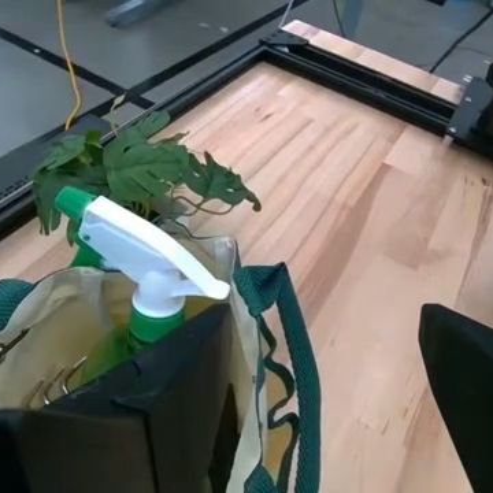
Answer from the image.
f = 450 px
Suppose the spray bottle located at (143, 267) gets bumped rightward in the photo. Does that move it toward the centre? yes
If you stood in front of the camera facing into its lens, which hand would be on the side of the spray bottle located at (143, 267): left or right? right
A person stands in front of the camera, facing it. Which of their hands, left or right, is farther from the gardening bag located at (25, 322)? left
